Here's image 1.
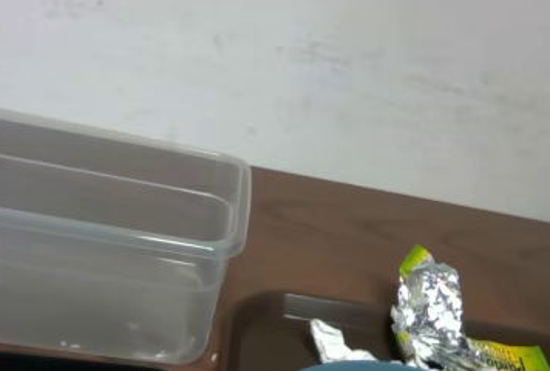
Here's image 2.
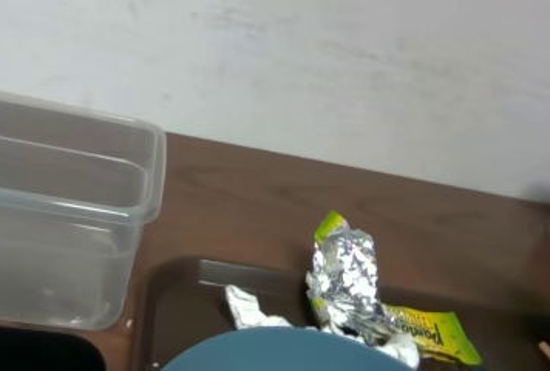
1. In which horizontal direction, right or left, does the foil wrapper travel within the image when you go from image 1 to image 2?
left
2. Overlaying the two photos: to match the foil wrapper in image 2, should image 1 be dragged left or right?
left
